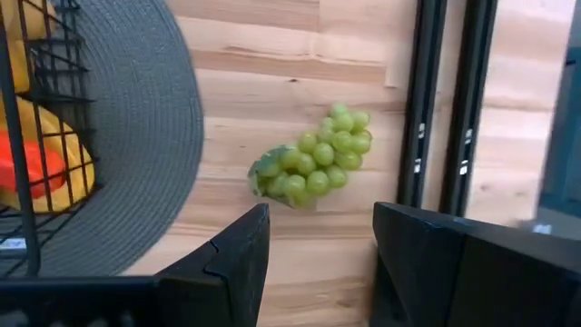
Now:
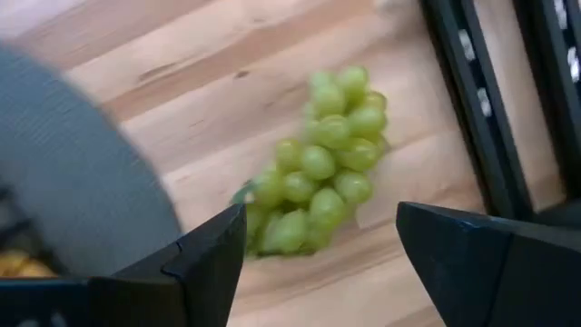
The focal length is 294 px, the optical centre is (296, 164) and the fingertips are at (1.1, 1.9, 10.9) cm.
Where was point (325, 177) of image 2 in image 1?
[324, 164]
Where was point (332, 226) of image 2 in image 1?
[317, 193]
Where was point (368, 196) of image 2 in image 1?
[342, 185]
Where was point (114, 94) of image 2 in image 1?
[203, 48]
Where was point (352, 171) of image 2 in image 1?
[339, 167]
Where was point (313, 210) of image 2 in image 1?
[310, 179]
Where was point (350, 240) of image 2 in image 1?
[307, 215]
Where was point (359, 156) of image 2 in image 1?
[348, 161]
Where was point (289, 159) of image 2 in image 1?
[309, 145]
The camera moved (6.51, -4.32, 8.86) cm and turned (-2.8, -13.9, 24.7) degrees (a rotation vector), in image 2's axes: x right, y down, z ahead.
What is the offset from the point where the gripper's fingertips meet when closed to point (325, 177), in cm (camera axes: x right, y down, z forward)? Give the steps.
Match in image 1: (324, 164)
Lens distortion: small
With the camera's turn undone = (324, 164) rotated by (2.8, 13.9, -24.7) degrees = (391, 121)
Shift in x = 391 - 325 = 66 px
Pixels from centre = 391 - 296 = 95 px
Depth = (focal length · move right - pixels from centre · move ahead) / shift = (294 · 6.51 - 95 · 8.86) / 66 = (1913.94 - 841.7) / 66 = 1072.24 / 66 = 16.2 cm
Right of the camera = (x - centre x) · depth / focal length = (325 - 296) · 16.2 / 294 = 1.6 cm
Down from the camera = (y - centre y) · depth / focal length = (177 - 164) · 16.2 / 294 = 0.7 cm
From the fingertips = (right, down, depth) - fingertips = (1.6, 0.7, 16.2) - (1.1, 1.9, 10.9) = (0.5, -1.2, 5.3) cm
Would closing now pinch that exact spot? no
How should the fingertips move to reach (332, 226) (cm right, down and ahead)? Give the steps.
Match in image 1: (317, 193)
Lens distortion: small
With the camera's turn undone = (317, 193) rotated by (2.8, 13.9, -24.7) degrees = (397, 152)
Shift in y = 152 - 226 = -74 px
Pixels from centre = 152 - 164 = -12 px
Depth = (focal length · move down - pixels from centre · move ahead) / shift = (294 · (-4.32) - (-12) · 8.86) / (-74) = (-1270.08 - (-106.32)) / (-74) = -1163.76 / (-74) = 15.7 cm
Right of the camera = (x - centre x) · depth / focal length = (332 - 296) · 15.7 / 294 = 1.9 cm
Down from the camera = (y - centre y) · depth / focal length = (226 - 164) · 15.7 / 294 = 3.3 cm
From the fingertips = (right, down, depth) - fingertips = (1.9, 3.3, 15.7) - (1.1, 1.9, 10.9) = (0.8, 1.4, 4.8) cm
Would closing now pinch that exact spot? no
